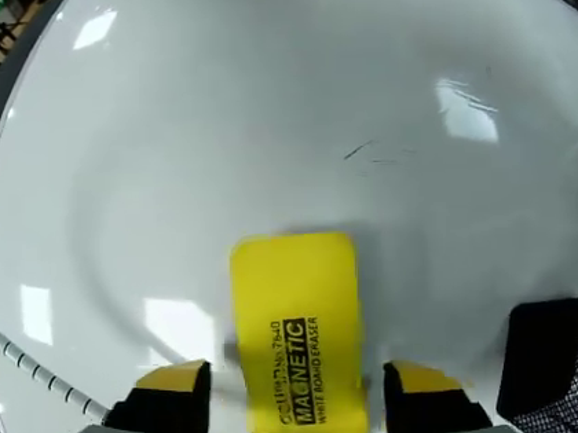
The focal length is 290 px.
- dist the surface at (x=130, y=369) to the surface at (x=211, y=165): 4.9 in
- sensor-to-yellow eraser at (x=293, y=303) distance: 4.1 in
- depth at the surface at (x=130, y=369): 5.1 in
